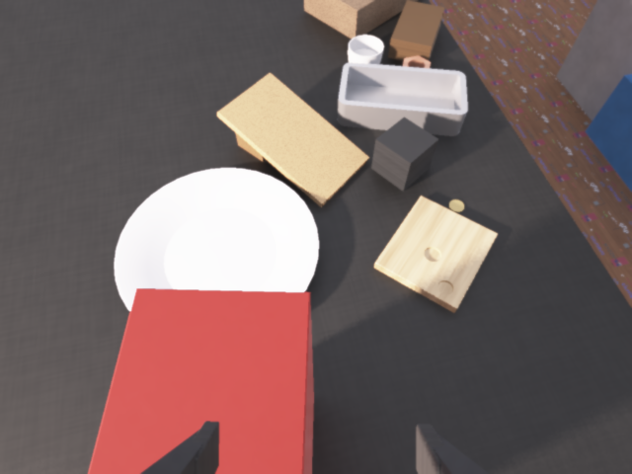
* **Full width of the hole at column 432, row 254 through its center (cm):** 1.9
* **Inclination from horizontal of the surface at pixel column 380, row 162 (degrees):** 90
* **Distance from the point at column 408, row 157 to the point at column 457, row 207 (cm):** 9.0
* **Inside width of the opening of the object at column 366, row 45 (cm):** 4.9
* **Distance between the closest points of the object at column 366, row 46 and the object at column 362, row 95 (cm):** 2.9
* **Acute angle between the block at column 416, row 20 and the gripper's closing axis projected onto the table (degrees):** 72
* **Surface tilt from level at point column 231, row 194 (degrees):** 22
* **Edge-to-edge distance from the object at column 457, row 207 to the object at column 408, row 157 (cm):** 5.1
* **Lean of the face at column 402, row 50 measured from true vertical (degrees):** 0
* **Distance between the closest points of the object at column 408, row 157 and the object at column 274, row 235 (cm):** 11.0
